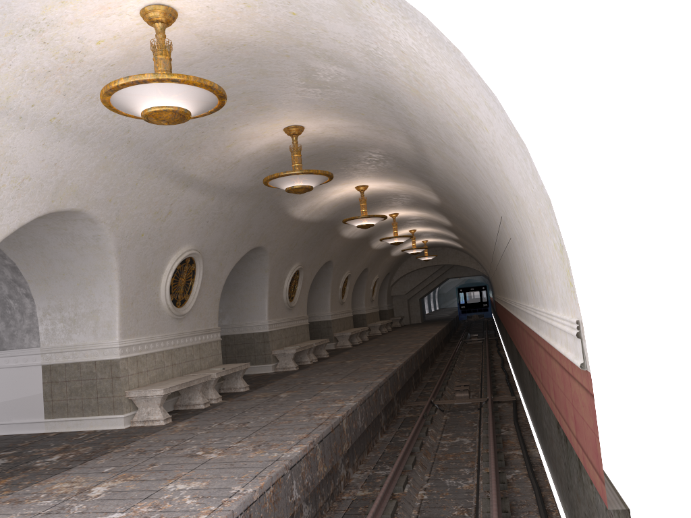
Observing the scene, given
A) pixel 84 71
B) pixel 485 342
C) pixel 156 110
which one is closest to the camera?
pixel 156 110

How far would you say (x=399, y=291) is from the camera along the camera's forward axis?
33191 mm

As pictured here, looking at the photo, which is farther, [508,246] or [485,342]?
[485,342]

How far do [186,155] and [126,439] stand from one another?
377 cm

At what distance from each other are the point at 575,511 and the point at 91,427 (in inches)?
255

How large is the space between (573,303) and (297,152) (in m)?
5.88

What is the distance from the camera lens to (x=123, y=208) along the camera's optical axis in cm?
789

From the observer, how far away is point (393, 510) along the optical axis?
22.4 ft

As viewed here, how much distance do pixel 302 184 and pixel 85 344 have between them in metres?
3.88

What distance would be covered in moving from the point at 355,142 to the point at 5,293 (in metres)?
5.70

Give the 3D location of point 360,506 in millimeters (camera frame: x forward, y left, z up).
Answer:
(7258, -176, -3008)

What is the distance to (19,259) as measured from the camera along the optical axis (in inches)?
331

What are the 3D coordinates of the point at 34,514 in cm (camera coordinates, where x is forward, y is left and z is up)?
(476, 247, -204)

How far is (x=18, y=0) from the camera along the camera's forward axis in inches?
174

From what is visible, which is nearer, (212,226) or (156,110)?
(156,110)

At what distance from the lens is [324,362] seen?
15.5 m

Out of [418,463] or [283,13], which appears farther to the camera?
[418,463]

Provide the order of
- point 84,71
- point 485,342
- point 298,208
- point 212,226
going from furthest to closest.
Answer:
1. point 485,342
2. point 298,208
3. point 212,226
4. point 84,71

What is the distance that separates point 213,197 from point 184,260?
1.44 m

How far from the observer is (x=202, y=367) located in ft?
35.6

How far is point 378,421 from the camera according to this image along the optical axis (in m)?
10.9

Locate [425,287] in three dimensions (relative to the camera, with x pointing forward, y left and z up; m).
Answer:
(34.44, -4.60, -1.65)

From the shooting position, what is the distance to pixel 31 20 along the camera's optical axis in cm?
468
